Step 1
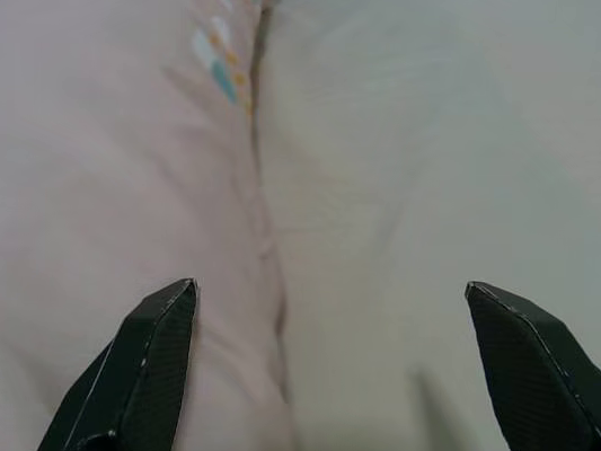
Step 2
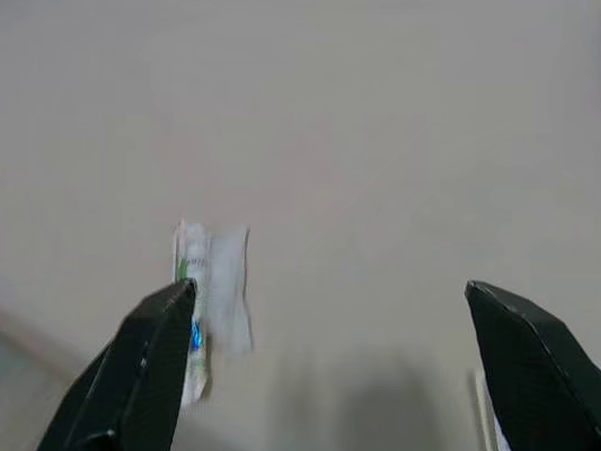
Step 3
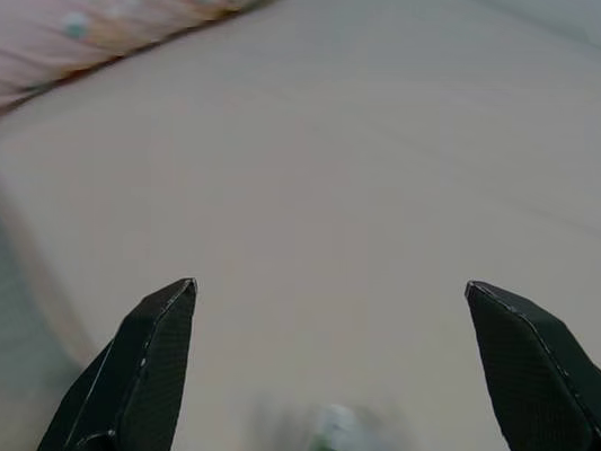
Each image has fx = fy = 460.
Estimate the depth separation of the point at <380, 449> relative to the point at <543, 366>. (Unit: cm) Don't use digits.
twenty-five centimetres
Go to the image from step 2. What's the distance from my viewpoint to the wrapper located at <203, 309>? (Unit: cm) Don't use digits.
thirty-five centimetres
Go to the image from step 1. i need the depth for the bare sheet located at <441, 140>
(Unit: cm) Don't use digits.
twenty-seven centimetres
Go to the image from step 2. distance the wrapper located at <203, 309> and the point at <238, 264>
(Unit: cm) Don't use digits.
five centimetres
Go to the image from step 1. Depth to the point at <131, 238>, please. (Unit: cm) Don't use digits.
thirteen centimetres
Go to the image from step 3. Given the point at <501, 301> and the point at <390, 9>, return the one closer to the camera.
the point at <501, 301>
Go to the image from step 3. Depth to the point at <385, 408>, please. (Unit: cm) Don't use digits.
thirty-five centimetres
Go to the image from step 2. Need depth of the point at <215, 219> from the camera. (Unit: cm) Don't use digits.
forty-one centimetres
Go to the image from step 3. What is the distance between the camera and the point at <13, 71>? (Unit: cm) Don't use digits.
sixty-five centimetres
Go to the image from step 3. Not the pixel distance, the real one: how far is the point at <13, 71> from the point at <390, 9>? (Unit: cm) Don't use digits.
sixty-two centimetres
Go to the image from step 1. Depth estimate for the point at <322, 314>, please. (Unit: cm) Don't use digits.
twenty centimetres
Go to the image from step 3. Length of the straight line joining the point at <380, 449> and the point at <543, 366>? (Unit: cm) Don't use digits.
twenty-nine centimetres
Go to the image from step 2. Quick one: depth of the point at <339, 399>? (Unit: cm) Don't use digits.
thirty-one centimetres
